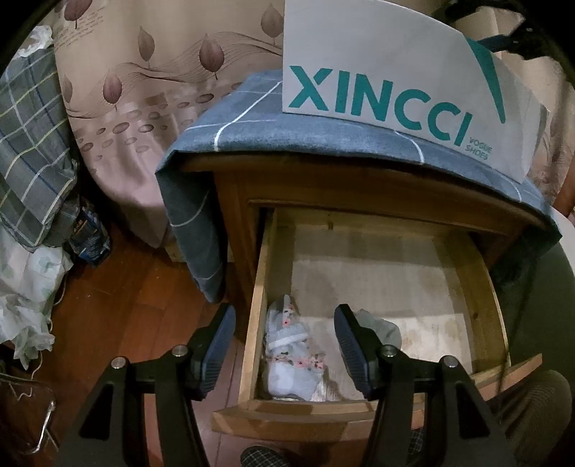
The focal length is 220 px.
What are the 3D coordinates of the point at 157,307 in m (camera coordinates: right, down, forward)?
(-0.354, 0.169, 0.531)

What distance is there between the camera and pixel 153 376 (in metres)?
0.061

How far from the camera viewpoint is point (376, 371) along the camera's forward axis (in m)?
0.065

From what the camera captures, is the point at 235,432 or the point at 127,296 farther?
the point at 127,296

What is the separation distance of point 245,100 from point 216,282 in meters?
0.257

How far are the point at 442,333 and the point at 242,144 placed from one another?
35.5 centimetres

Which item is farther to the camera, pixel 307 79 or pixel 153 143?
pixel 153 143

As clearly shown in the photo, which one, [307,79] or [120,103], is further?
[120,103]

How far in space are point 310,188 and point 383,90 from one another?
10.9 centimetres

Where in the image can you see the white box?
[377,65]

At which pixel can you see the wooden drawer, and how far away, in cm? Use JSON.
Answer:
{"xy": [259, 287], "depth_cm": 23.2}

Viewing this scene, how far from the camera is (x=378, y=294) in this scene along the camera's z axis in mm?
300

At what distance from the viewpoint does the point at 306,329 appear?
0.887 feet

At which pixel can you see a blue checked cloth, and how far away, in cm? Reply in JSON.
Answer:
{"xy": [252, 122], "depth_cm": 12.7}

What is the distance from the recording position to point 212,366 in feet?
0.243

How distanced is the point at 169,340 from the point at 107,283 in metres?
0.333

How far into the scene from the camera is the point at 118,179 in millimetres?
434

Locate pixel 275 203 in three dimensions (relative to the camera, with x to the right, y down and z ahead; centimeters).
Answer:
(-0.8, -4.2, 21.4)

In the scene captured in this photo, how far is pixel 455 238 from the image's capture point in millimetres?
328

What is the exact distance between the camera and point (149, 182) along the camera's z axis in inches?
17.88
